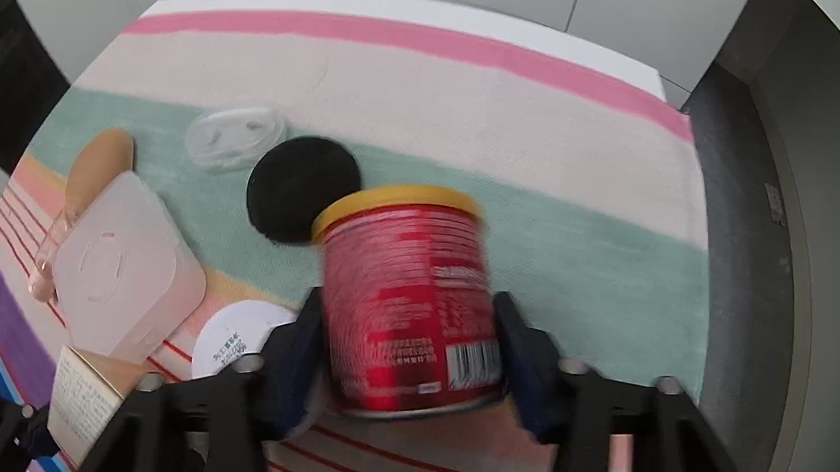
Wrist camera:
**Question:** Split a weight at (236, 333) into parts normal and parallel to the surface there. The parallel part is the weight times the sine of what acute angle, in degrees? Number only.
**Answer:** 4

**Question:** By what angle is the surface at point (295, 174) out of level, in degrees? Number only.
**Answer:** 6

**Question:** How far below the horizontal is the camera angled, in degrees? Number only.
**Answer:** 67

